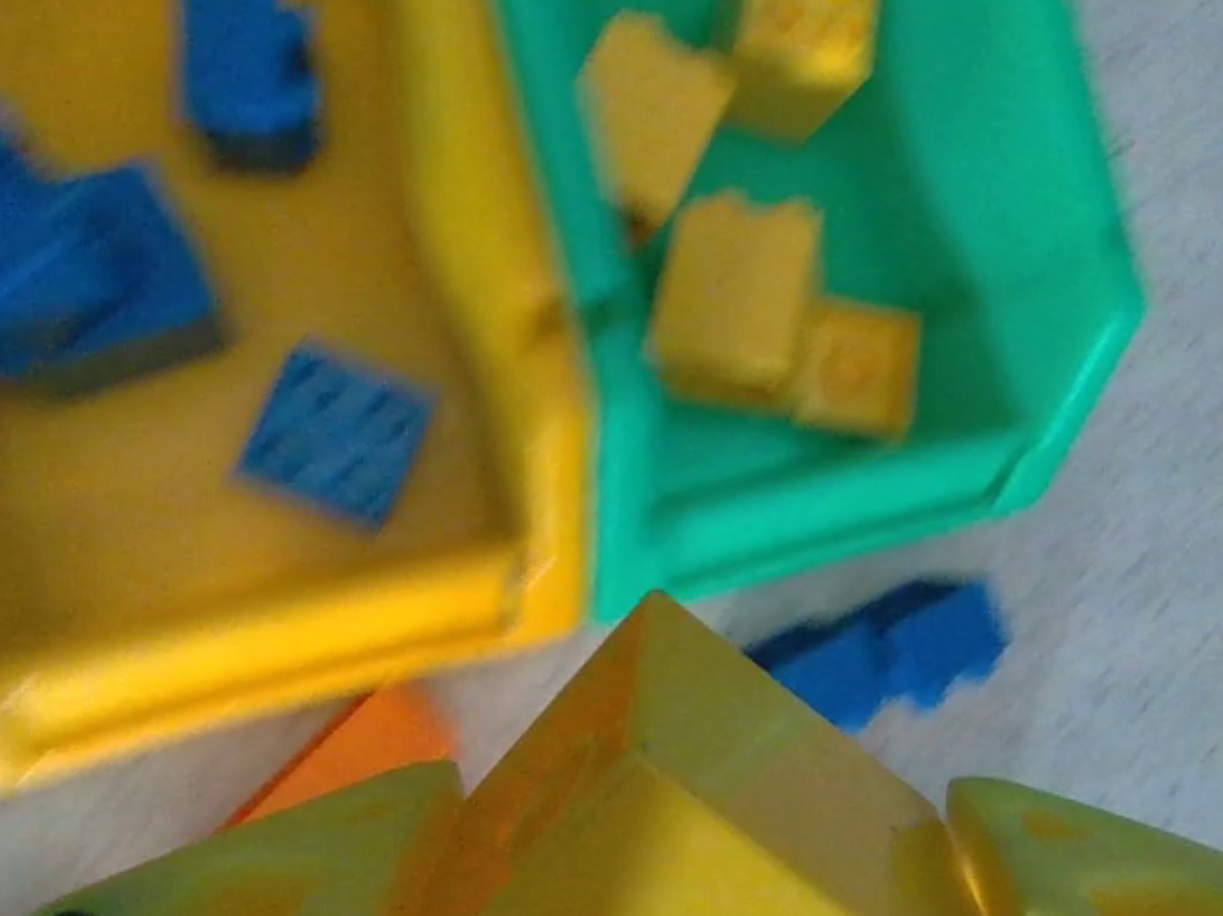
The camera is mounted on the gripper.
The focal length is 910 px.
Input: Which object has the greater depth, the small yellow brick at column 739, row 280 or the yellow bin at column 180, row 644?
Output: The small yellow brick is farther.
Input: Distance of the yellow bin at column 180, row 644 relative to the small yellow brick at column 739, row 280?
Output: Just about 135 mm.
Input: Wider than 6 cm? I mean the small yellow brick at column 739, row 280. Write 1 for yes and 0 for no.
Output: 0
